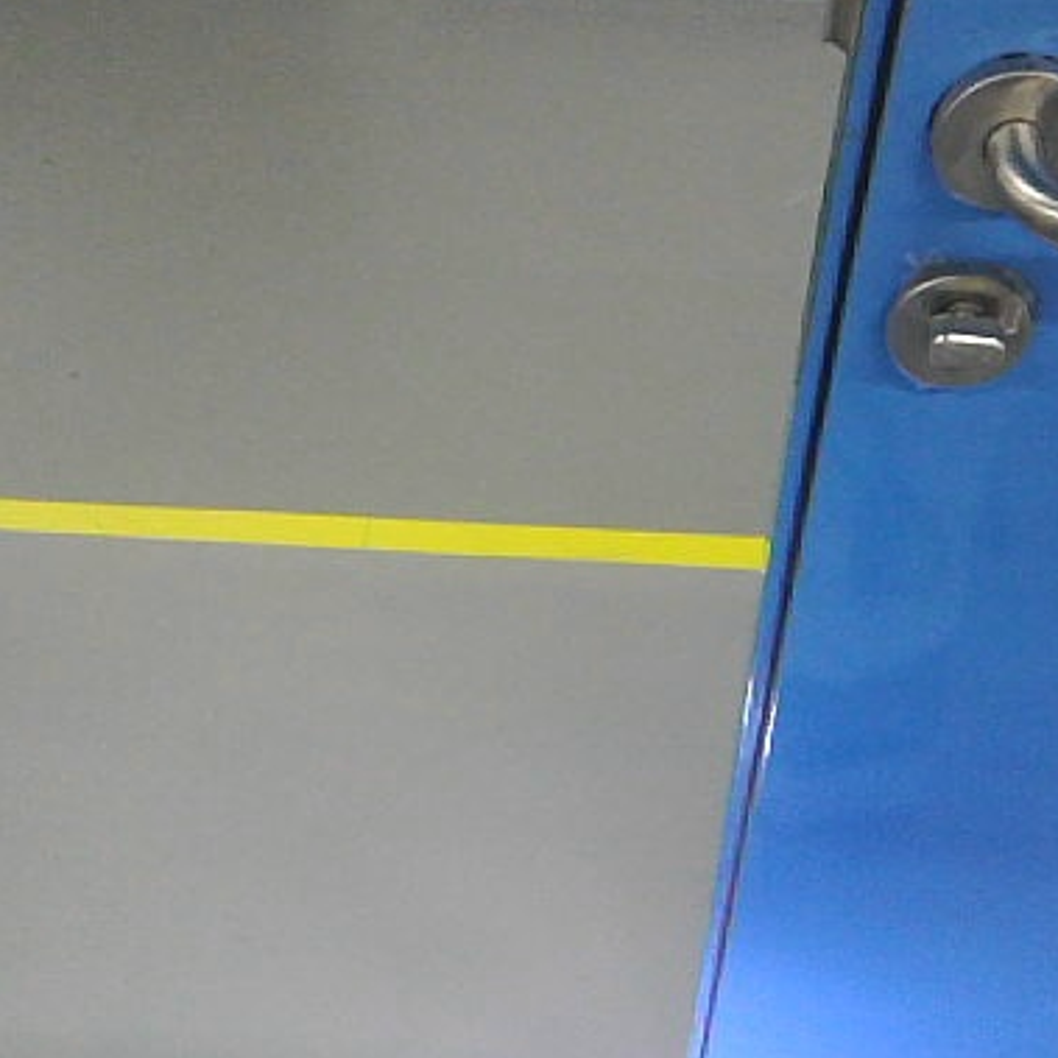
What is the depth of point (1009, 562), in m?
0.622
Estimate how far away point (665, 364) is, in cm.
197.2
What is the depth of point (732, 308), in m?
2.032
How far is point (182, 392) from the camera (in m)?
1.969
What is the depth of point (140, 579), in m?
1.708
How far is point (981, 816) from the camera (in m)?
0.783
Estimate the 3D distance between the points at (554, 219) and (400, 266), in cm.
29.0
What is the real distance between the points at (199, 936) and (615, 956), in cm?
42.6
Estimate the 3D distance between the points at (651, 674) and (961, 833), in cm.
83.7
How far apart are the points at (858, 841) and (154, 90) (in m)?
2.303
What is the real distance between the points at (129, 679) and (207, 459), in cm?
37.9
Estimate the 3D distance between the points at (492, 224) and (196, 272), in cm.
46.0
